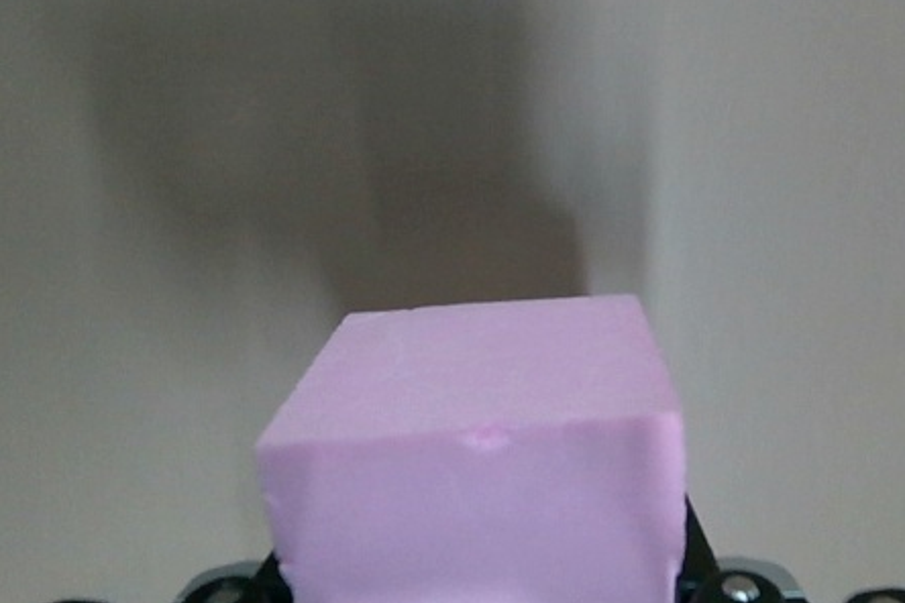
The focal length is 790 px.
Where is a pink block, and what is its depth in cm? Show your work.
Position in the image: (475, 463)
Edge pixels: (271, 517), (684, 498)
Apparent size = sqrt((684 - 271)^2 + (517 - 498)^2) = 413 px
Real size: about 5.9 cm
Depth = focal length * real size / apparent size = 790 * 5.9 / 413 = 11.3 cm
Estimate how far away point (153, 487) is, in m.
0.216
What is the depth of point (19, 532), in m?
0.213
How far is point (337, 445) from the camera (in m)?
0.108
